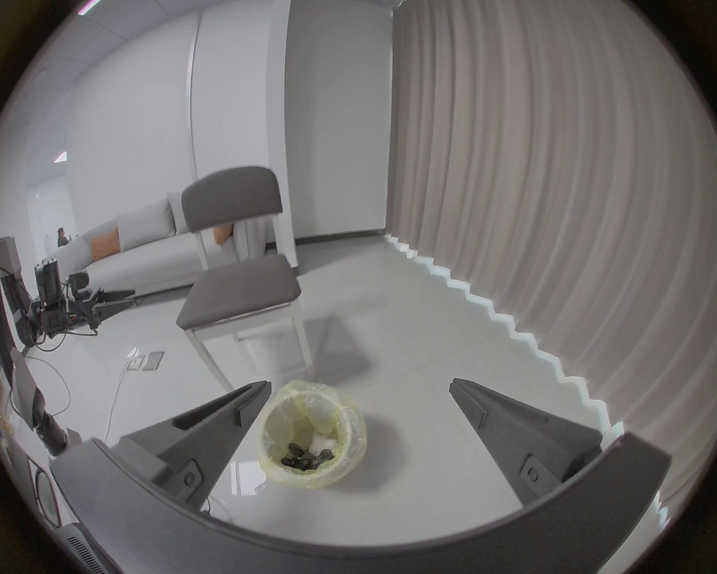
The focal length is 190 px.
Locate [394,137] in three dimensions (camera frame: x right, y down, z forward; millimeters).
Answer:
(379, -1591, 1732)

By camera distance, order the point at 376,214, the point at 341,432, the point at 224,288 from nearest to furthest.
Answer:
1. the point at 341,432
2. the point at 224,288
3. the point at 376,214

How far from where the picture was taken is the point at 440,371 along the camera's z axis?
788 mm

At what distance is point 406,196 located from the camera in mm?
1785

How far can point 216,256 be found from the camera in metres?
1.14

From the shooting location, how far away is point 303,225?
6.608 ft

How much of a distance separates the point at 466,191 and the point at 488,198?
0.658 ft

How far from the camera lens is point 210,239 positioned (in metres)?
1.11

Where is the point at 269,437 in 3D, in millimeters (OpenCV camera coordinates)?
(-215, 363, 371)

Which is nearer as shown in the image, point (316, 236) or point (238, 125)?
point (238, 125)

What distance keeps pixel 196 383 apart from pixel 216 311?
22.35 inches

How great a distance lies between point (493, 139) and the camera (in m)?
0.85

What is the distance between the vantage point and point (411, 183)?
166.9cm

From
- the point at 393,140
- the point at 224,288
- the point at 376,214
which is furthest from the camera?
the point at 376,214

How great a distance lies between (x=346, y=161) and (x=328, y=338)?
1766 millimetres

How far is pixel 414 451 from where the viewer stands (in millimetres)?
515

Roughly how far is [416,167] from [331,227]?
1.08 meters

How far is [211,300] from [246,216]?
356 mm

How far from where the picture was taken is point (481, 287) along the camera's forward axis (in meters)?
1.19

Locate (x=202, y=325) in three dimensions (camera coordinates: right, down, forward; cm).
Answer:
(-42.2, 10.4, 43.3)

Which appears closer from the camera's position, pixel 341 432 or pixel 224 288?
pixel 341 432

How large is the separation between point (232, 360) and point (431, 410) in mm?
924

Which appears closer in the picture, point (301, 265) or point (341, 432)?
point (341, 432)
